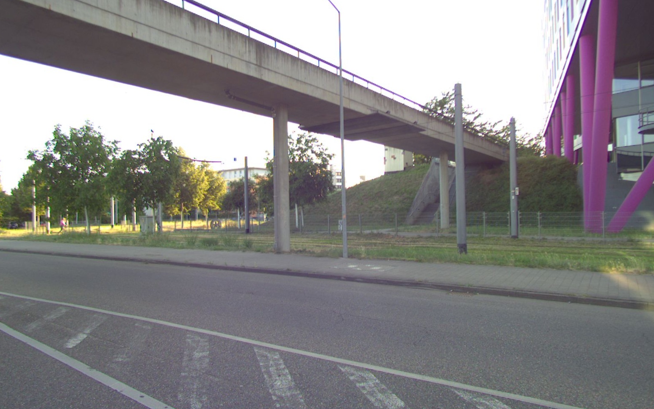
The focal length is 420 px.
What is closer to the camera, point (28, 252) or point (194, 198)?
point (28, 252)

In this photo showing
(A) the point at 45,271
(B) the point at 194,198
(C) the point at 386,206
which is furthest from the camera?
(B) the point at 194,198

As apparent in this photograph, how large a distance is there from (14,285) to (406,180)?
38578mm

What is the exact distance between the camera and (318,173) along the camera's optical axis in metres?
34.7

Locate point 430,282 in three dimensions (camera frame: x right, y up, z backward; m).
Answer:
(2.29, -1.70, -9.63)

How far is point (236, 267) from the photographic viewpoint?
12609 millimetres

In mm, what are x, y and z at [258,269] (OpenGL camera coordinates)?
(-1989, -1829, -12113)

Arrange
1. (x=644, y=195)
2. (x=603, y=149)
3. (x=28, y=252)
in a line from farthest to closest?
1. (x=644, y=195)
2. (x=603, y=149)
3. (x=28, y=252)

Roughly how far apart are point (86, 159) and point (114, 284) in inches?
790

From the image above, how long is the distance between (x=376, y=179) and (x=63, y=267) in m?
37.8

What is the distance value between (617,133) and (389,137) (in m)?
19.2

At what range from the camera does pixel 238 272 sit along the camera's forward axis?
12340 millimetres

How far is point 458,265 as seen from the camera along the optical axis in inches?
482

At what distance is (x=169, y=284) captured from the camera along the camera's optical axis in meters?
9.66

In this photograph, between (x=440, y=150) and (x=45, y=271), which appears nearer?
(x=45, y=271)

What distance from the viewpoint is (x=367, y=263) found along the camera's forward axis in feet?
42.8

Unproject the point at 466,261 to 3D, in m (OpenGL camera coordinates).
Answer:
(4.02, -1.63, -12.68)

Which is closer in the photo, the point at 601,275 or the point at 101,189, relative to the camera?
the point at 601,275

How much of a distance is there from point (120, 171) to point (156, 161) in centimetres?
322

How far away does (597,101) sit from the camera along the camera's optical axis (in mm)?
22708

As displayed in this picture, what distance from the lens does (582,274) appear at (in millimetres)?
10459

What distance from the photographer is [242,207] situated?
39.5 meters

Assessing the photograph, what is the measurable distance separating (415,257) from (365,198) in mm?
30562
